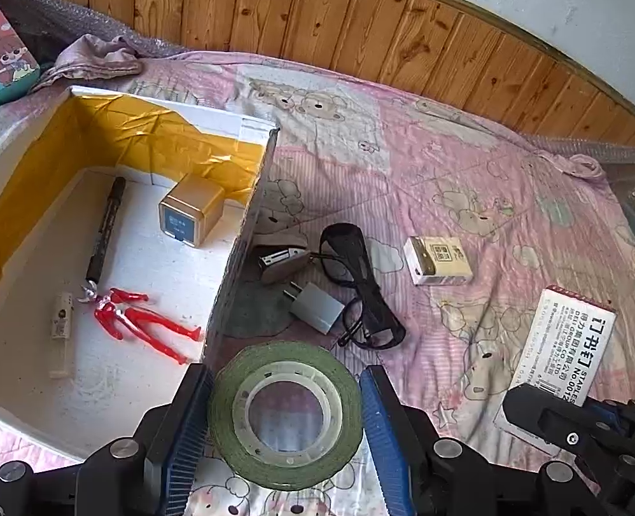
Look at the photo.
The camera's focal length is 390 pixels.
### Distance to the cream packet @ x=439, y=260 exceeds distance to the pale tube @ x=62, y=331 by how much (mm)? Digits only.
143

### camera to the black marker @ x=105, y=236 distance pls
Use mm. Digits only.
348

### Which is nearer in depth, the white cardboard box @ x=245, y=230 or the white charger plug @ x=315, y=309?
white cardboard box

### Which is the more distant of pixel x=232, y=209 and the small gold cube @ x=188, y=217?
pixel x=232, y=209

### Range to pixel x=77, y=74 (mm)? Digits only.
453

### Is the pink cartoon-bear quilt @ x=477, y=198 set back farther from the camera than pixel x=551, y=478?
Yep

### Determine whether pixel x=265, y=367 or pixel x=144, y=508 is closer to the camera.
pixel x=144, y=508

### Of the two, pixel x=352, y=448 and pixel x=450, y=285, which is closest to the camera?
pixel x=352, y=448

